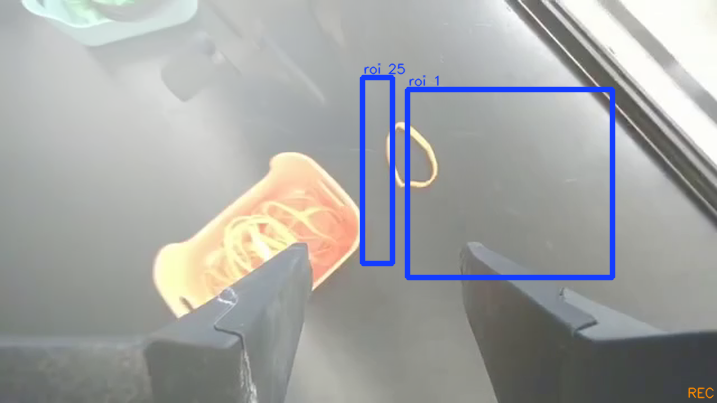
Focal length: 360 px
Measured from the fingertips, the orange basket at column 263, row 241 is 233 mm away.
